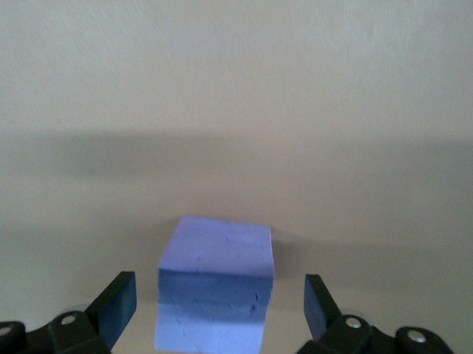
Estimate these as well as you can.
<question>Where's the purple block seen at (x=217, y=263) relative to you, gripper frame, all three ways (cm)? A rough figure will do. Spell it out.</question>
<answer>left zero centimetres; up two centimetres; back one centimetre</answer>
